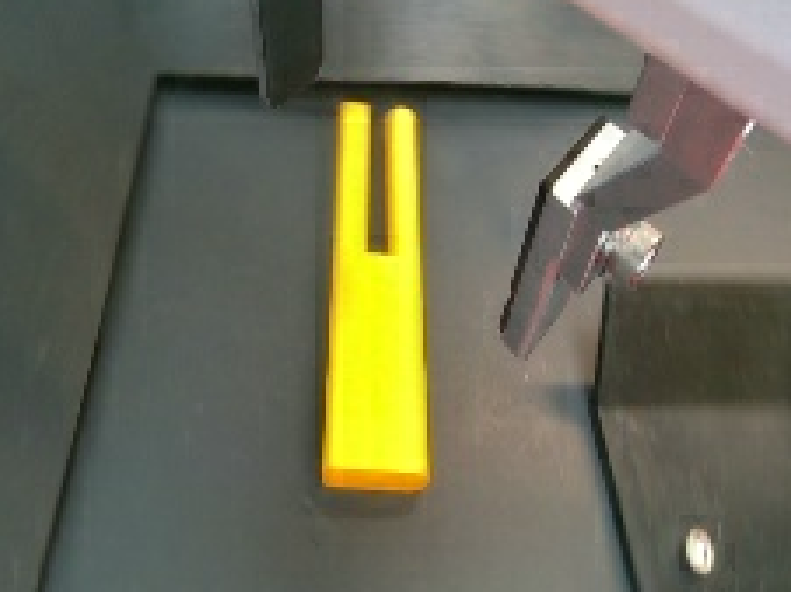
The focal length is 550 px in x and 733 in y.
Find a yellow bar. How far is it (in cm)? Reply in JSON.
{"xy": [376, 408], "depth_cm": 20.8}
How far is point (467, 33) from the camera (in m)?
0.301
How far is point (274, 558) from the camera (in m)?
0.196
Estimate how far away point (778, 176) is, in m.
0.303
